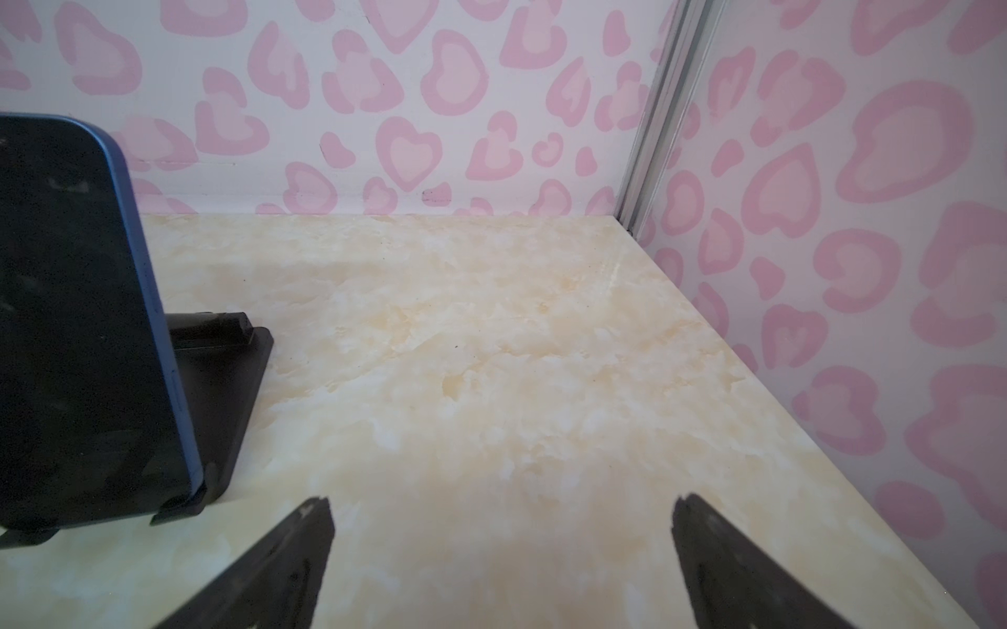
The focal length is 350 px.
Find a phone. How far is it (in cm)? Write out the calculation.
Position in the image: (99, 453)
Endpoints: (101, 131), (101, 519)
Span in pixels = 519 − 131 = 388 px
Real span ≈ 14.5 cm
Distance from the camera = focal length × real span ÷ span in pixels = 350 × 14.5 ÷ 388 = 13.1 cm
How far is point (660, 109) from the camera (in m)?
0.409
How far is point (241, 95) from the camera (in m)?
0.345
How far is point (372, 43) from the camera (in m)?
0.342
